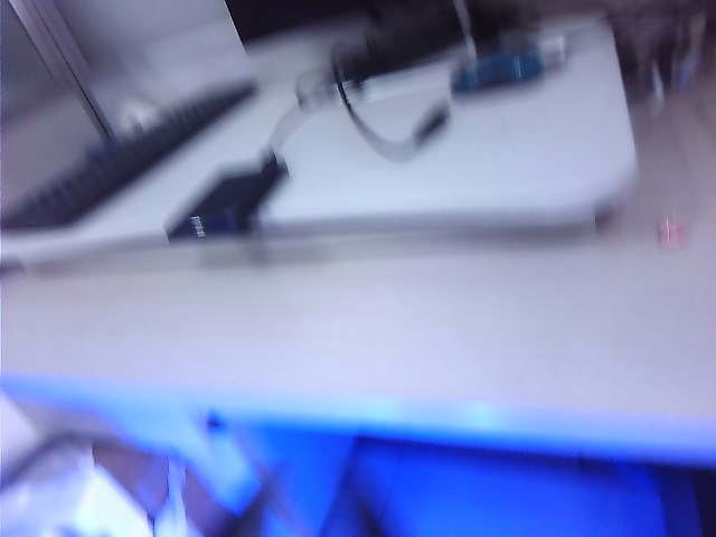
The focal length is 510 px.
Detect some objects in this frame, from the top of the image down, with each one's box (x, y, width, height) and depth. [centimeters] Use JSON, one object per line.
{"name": "black cable", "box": [331, 49, 118, 112], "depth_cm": 47.9}
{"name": "teal object", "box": [451, 50, 94, 44], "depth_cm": 50.5}
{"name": "black keyboard", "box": [1, 84, 253, 145], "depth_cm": 65.6}

